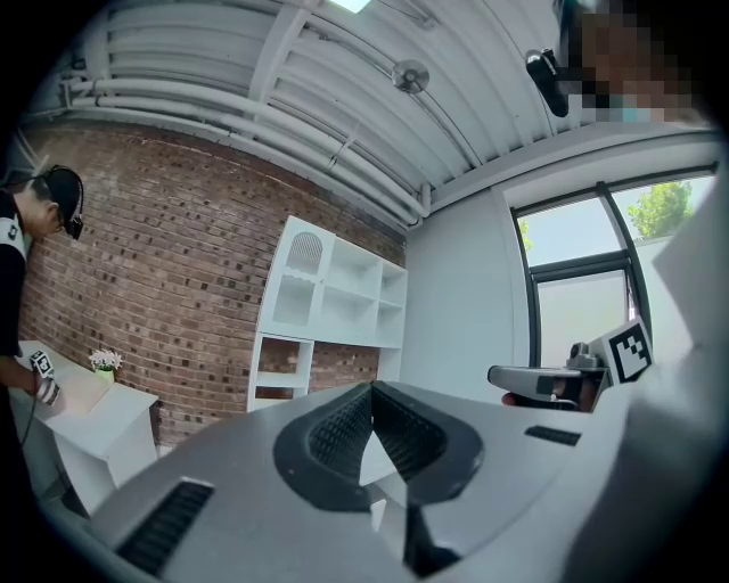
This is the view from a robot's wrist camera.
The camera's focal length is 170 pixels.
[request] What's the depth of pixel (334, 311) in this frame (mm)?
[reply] 1217 mm
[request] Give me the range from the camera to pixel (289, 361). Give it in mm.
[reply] 1041 mm
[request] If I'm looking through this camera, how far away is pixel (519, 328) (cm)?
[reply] 86.0 cm
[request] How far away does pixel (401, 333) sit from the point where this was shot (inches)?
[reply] 49.8 in
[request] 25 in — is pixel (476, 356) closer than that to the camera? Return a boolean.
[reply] false
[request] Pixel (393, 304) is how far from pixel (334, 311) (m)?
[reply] 0.432 m
